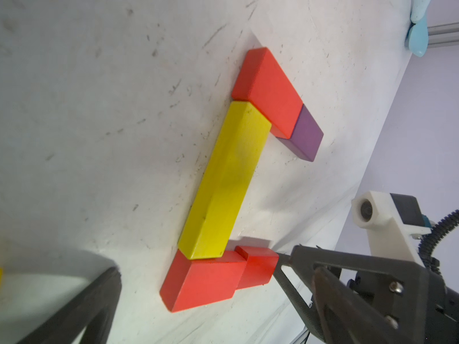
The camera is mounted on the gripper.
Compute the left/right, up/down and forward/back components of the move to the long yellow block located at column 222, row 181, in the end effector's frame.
0.2 cm right, then 3.3 cm up, then 3.2 cm forward
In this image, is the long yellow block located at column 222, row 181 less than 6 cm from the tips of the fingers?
yes
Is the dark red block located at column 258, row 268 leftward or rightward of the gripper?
right
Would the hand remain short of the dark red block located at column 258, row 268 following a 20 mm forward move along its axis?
yes
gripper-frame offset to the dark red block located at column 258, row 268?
3.5 cm right, then 6.2 cm down, then 5.3 cm forward
